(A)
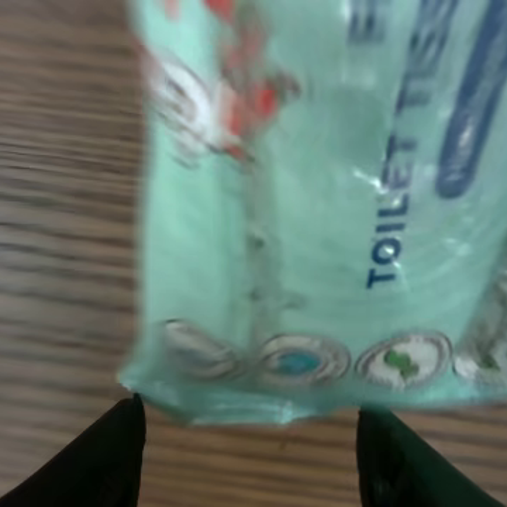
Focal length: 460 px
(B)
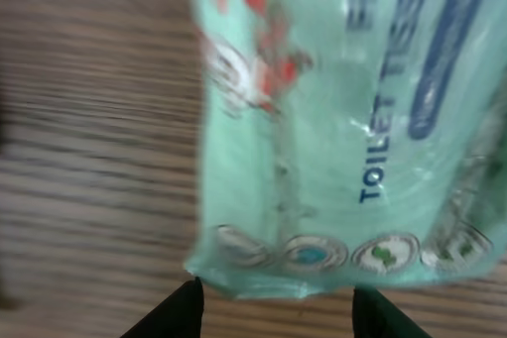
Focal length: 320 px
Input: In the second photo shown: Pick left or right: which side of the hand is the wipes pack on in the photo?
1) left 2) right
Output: 2)
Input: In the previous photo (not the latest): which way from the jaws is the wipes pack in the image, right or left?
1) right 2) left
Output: 1)
